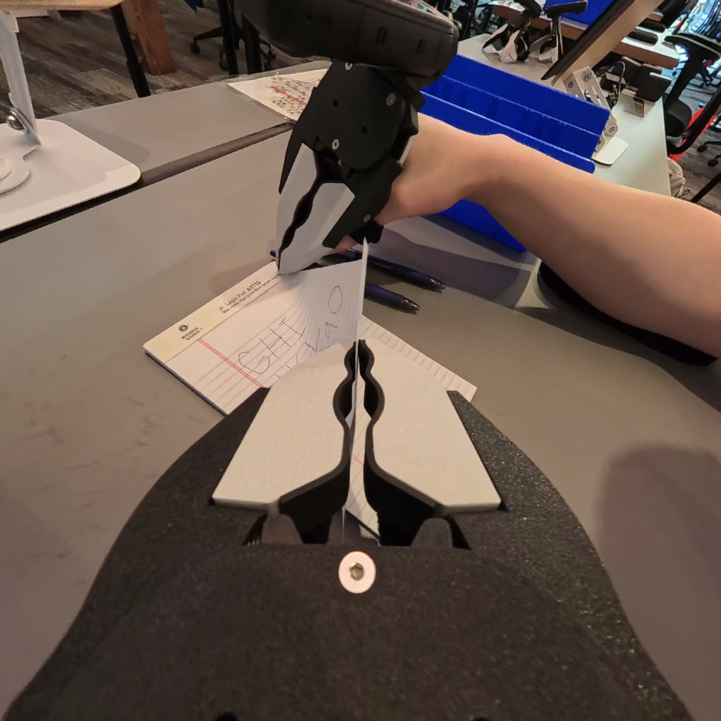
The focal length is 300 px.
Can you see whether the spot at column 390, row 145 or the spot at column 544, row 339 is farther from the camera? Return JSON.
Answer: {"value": "spot at column 544, row 339"}
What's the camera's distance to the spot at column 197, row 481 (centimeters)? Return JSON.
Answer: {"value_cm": 6.7}
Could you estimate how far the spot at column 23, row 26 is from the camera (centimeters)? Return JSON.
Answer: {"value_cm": 237.0}
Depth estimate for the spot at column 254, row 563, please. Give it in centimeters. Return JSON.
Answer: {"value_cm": 5.0}
